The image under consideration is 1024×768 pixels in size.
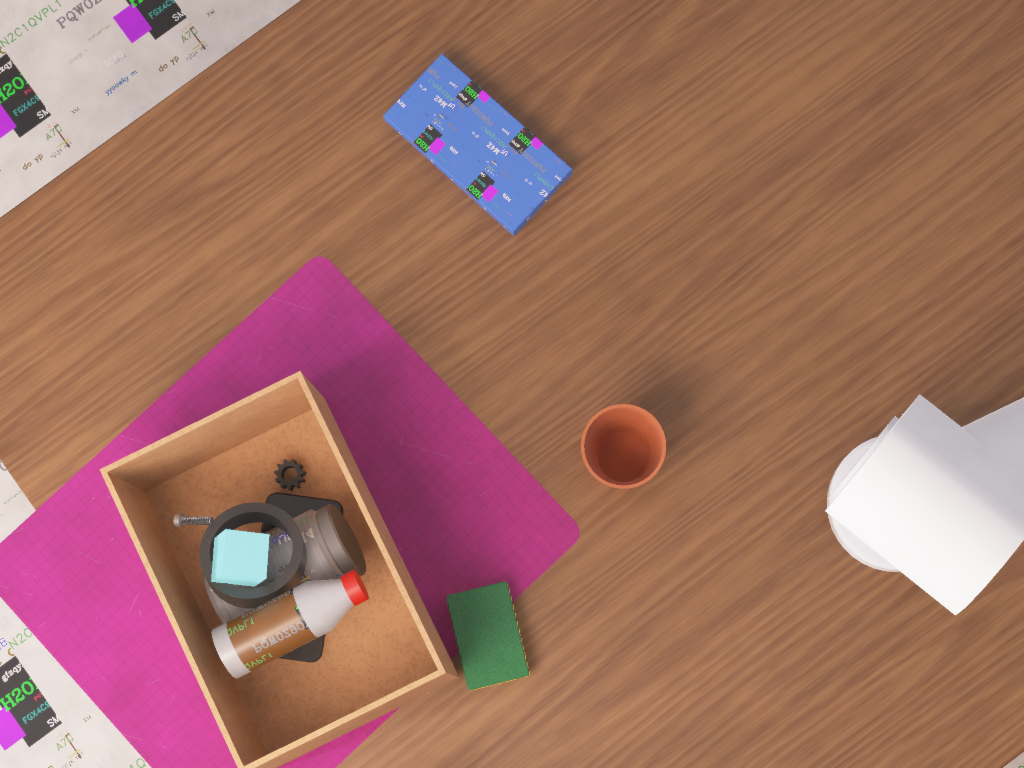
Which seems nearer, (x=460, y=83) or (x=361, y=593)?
(x=361, y=593)

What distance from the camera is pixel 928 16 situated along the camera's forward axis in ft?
7.400

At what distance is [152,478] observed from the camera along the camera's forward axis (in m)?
2.175

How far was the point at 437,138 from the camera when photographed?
2238mm

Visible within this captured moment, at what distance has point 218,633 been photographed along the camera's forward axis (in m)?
2.057

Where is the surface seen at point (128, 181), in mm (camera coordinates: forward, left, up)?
(2269, 380, 200)

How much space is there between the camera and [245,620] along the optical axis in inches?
80.89

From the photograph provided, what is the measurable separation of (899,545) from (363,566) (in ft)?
2.631

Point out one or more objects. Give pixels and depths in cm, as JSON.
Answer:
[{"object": "cup", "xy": [623, 446], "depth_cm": 220.2}, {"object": "cube", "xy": [240, 558], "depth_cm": 204.1}]

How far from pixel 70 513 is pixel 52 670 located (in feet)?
2.262

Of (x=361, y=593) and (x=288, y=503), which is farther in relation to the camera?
(x=288, y=503)

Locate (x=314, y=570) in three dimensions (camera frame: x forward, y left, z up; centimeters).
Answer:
(211.0, 18.2, -17.2)

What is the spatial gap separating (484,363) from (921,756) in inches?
21.94

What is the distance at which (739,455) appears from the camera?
2.199 meters

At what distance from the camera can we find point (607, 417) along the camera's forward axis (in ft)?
7.043

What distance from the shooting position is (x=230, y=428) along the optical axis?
2127 millimetres

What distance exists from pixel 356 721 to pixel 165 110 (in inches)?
25.42
